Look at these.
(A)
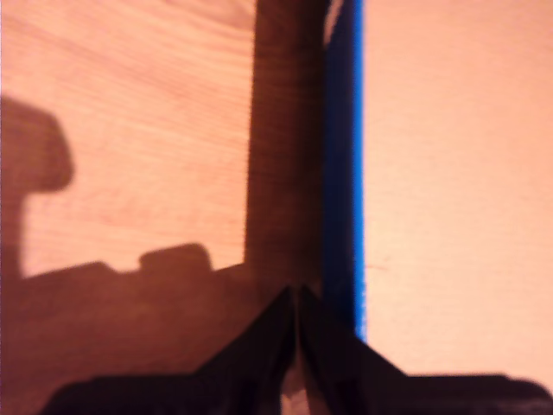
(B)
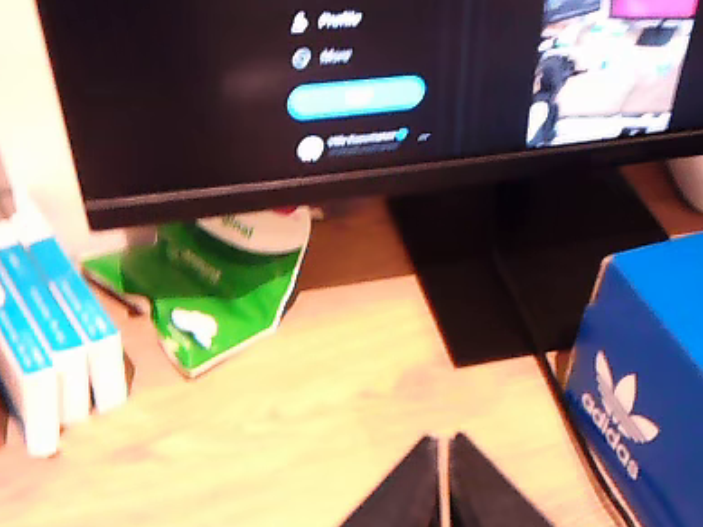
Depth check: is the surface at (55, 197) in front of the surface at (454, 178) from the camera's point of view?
Nope.
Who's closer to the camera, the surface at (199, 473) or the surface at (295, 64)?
surface at (295, 64)
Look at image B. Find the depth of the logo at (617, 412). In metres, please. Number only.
0.416
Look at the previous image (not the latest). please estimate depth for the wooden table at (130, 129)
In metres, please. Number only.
0.147
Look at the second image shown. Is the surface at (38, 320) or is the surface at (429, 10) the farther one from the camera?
surface at (38, 320)
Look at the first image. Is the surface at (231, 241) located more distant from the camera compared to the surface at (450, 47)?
Nope.
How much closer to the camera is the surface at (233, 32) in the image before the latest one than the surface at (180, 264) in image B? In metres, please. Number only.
0.360
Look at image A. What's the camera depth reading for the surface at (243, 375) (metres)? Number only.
0.076
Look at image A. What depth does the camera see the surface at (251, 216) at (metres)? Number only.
0.178
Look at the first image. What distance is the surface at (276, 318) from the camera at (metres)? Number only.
0.106
